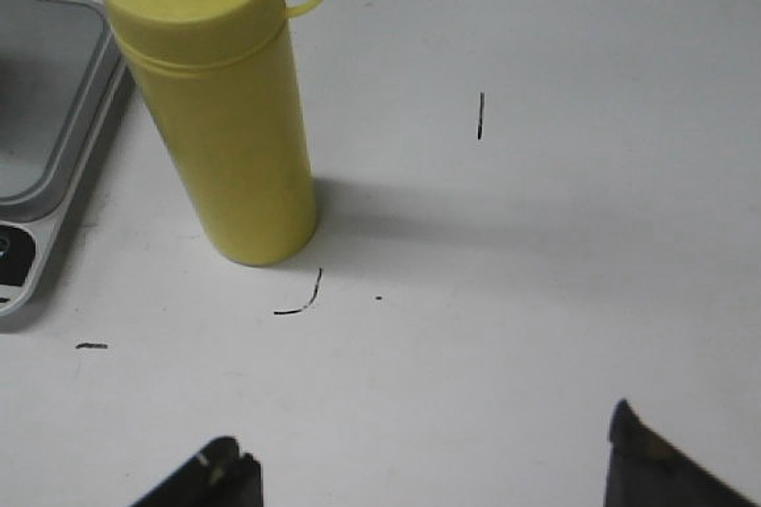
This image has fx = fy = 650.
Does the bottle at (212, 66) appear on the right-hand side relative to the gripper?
No.
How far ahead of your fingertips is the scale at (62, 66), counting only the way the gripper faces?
~11 in.
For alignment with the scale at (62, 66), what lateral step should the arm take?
8 in to the left.
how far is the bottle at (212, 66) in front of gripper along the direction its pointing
~6 in.
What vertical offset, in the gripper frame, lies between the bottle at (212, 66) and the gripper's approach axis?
3 in up.
